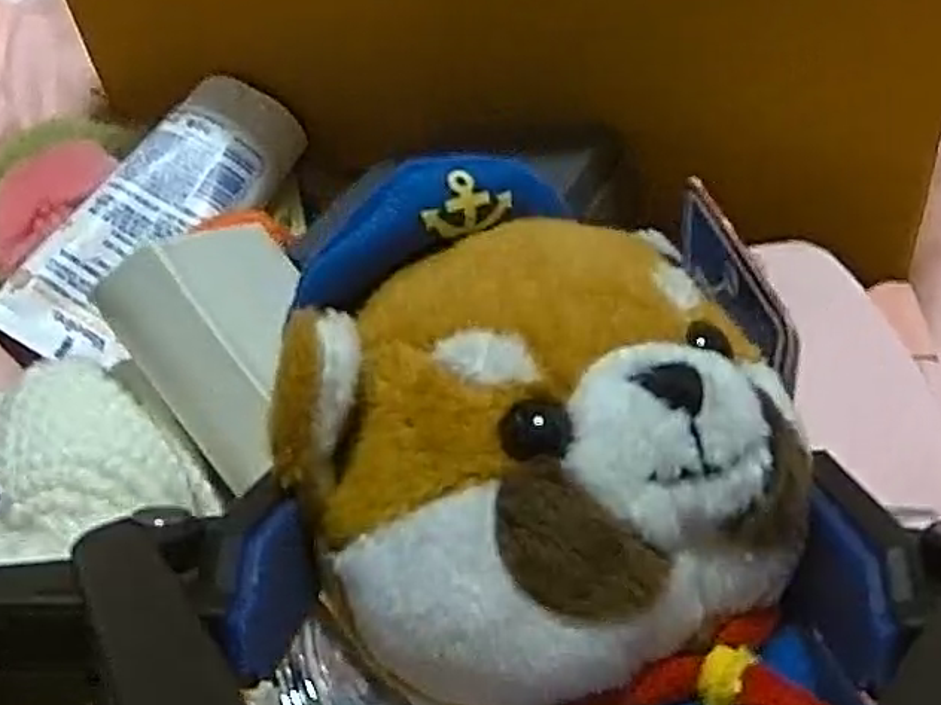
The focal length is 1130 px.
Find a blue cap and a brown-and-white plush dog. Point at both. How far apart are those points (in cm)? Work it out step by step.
Blue cap: at (432, 204), depth ≈ 14.1 cm
Brown-and-white plush dog: at (539, 458), depth ≈ 11.6 cm
Difference across the image ≈ 3.0 cm
Depth difference = 14.1 − 11.6 = 2.5 cm
Distance = √(difference across the image² + depth difference²) = √(3.0² + 2.5²) = 3.9 cm
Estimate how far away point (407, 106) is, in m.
0.341
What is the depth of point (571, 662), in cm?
10.9
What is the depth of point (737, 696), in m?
0.106
